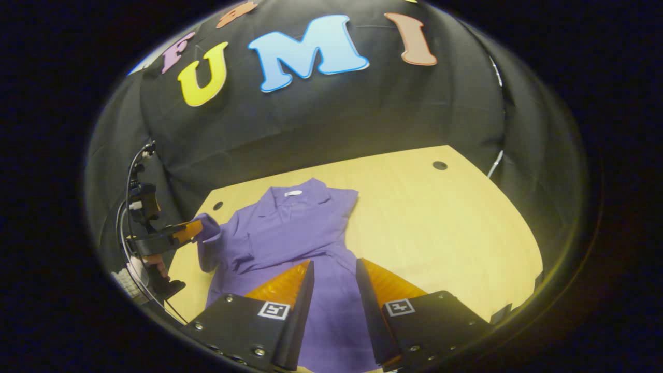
**Question:** I'd like to know which is nearer the camera: point column 320, row 259 or point column 352, row 94. Reply in plain English.
**Answer:** Closer: point column 320, row 259

**Question:** I'd like to know which is nearer the camera: point column 389, row 106 or point column 364, row 253. Reply in plain English.
**Answer:** Closer: point column 364, row 253

**Question:** Say the depth of point column 384, row 200. Reply in plain English.
**Answer:** About 418 millimetres from the camera.

**Question:** What's the distance from my viewpoint to point column 332, row 95? Reply in plain English.
**Answer:** About 445 millimetres from the camera.

**Question:** Tell me how far into the scene point column 239, row 100 sits, measured from the camera. Reply in plain English.
**Answer:** Depth: 440 millimetres.

**Question:** Kindly provide the distance between point column 389, row 106 and point column 364, row 253. Reply in plain English.
**Answer:** They're about 509 millimetres apart.

**Question:** Now find how far point column 239, row 100 is from point column 352, row 94. Reply in plain English.
**Answer:** About 392 millimetres apart.

